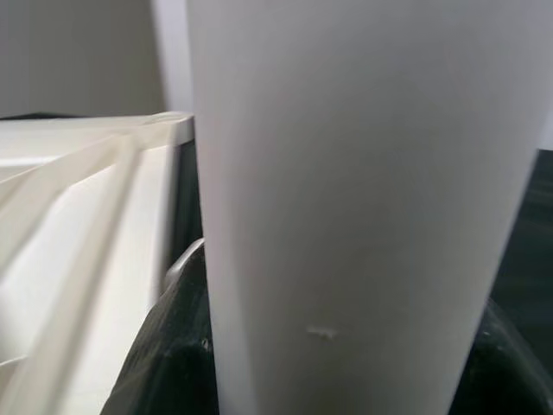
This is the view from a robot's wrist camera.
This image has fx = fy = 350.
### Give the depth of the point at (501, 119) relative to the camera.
The depth is 1.9 in.

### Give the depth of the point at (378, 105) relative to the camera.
The depth is 1.8 in.

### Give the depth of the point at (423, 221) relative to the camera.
The depth is 2.1 in.

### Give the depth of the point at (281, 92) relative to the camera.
The depth is 1.9 in.

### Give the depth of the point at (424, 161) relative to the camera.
The depth is 1.9 in.

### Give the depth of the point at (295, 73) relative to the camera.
The depth is 1.8 in.

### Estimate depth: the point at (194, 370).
About 2.2 in.

